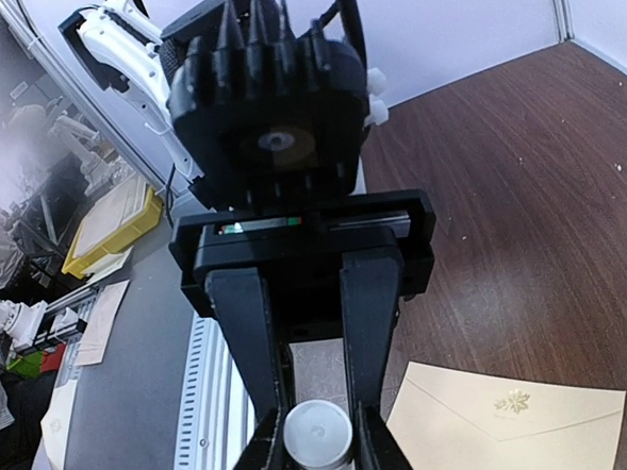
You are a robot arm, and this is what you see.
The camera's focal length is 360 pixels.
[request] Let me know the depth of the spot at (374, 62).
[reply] About 65 centimetres
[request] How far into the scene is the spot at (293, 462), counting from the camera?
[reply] About 8 centimetres
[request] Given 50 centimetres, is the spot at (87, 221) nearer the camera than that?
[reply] No
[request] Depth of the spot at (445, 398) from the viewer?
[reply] About 30 centimetres
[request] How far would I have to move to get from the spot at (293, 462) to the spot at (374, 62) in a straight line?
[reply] About 70 centimetres
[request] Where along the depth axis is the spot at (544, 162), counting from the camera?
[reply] About 41 centimetres
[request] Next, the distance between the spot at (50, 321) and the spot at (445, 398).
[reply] About 100 centimetres
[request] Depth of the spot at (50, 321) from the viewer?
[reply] About 81 centimetres
